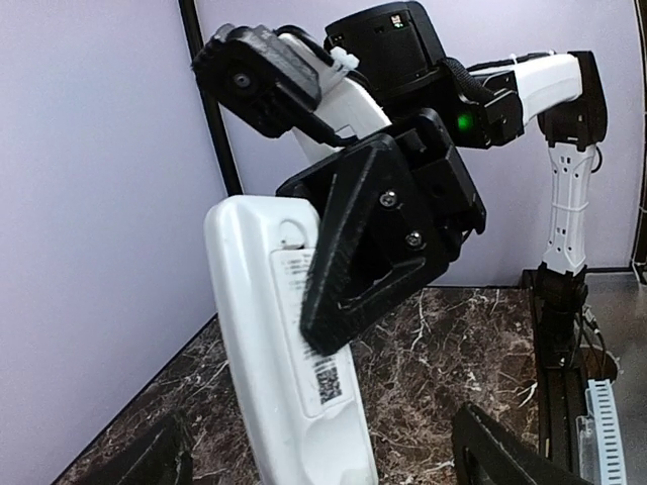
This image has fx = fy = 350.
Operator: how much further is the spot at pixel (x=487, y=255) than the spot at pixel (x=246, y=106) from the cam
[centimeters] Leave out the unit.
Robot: 59.9
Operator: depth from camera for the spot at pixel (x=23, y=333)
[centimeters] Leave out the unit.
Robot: 43.0
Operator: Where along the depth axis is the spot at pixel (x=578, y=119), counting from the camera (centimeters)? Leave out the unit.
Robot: 33.1
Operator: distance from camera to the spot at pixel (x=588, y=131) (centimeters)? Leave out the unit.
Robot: 32.6
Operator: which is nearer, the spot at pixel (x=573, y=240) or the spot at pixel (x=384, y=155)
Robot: spot at pixel (x=384, y=155)
